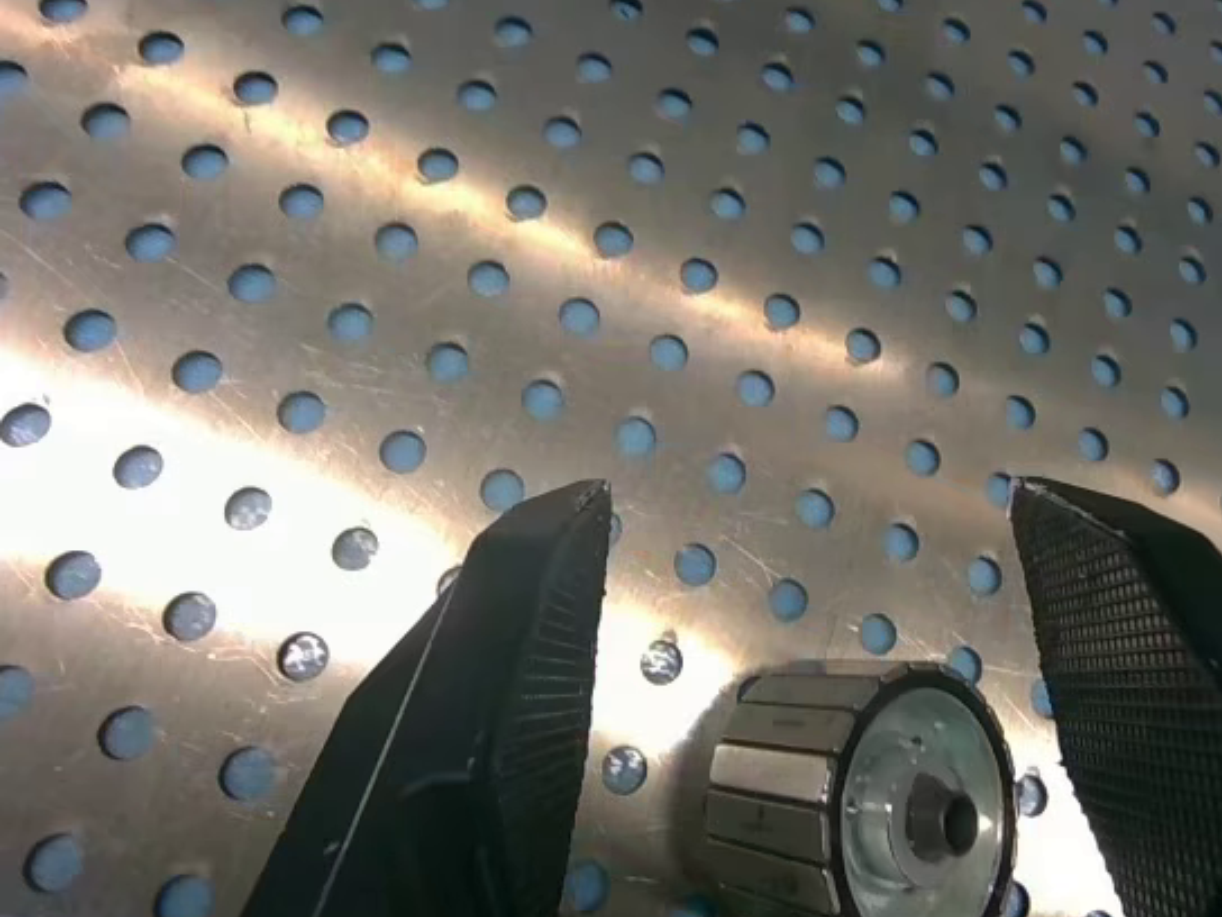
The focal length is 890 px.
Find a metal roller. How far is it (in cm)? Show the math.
Position in the image: (861, 778)
Edges: (706, 804), (1014, 804)
Span in the image = 1014 - 706 = 308 px
Actual span ≈ 4.9 cm
Distance = focal length × actual span / span in the image = 890 × 4.9 / 308 = 14.2 cm
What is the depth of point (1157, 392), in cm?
21.4
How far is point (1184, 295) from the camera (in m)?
0.226
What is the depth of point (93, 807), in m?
0.128
